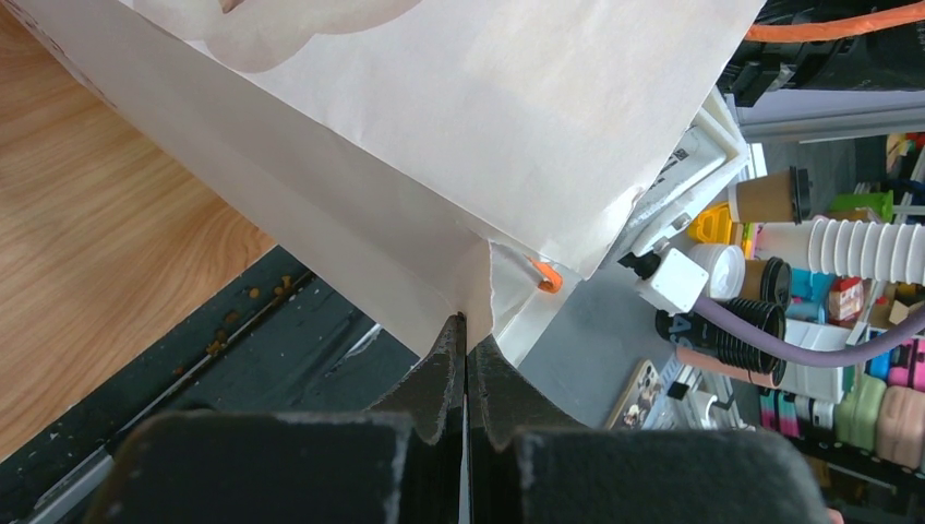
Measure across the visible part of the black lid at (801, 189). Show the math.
Physical size ≈ 7.2 cm
Edge pixels: (800, 169), (803, 218)
Size in the image = √((803 − 800)² + (218 − 169)²) = 49 px
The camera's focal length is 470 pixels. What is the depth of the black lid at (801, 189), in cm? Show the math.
Distance = focal length × physical size ÷ size in the image = 470 × 7.2 ÷ 49 = 69.1 cm
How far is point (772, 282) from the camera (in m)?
0.67
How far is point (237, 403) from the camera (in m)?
0.31
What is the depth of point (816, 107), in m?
0.70
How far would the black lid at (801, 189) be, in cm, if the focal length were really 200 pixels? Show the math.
Distance = focal length × physical size ÷ size in the image = 200 × 7.2 ÷ 49 = 29.4 cm
